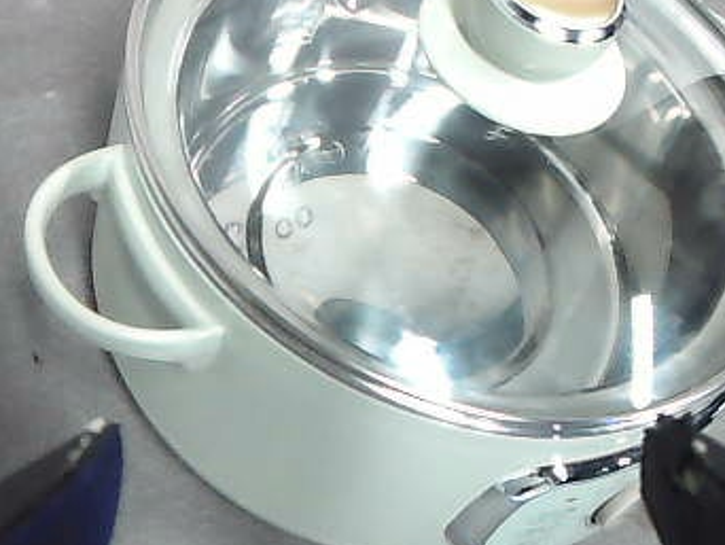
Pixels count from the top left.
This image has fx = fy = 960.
- Is the pot at 242,403 at a shallower depth than the spot at pixel 711,270?
- Yes.
- What's the length of the vector from the lid at 329,170 to the pot at 242,403? No need to be exact.
- About 17cm.
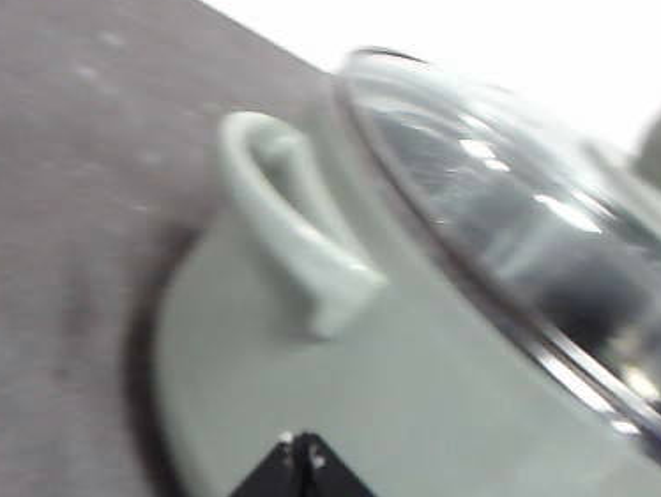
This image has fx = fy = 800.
- Is the spot at pixel 513,69 at a shallower depth than the pot at 430,388?
- No.
- What's the length of the vector from the spot at pixel 209,423 to the pot at 430,388? No need to be exact.
- About 8cm.
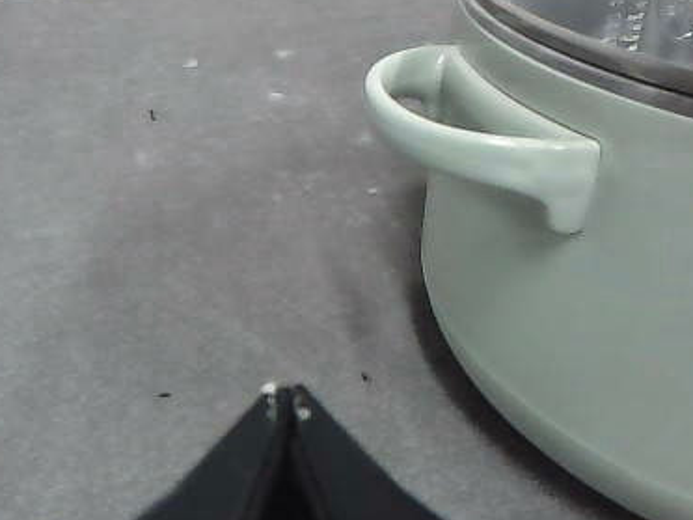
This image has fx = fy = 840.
- Is the spot at pixel 582,332 at a shallower depth than the spot at pixel 254,94?
- Yes.
- What's the length of the vector from the spot at pixel 34,466 to the spot at pixel 563,86? No need to be exact.
- About 20cm.
